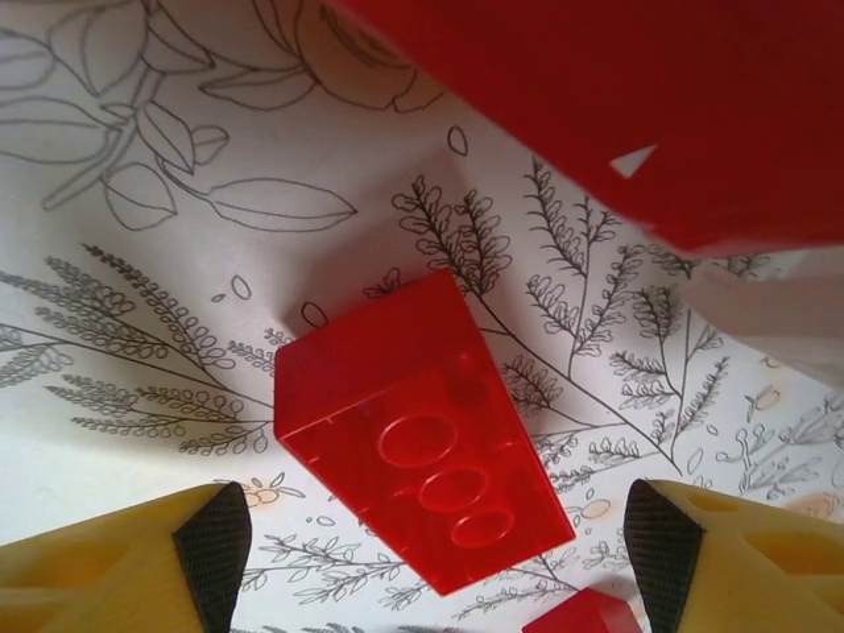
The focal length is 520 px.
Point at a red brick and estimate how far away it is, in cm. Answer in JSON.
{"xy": [420, 460], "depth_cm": 8.2}
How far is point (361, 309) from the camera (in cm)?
8.5
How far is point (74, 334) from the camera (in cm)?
8.0
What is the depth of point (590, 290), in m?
0.098
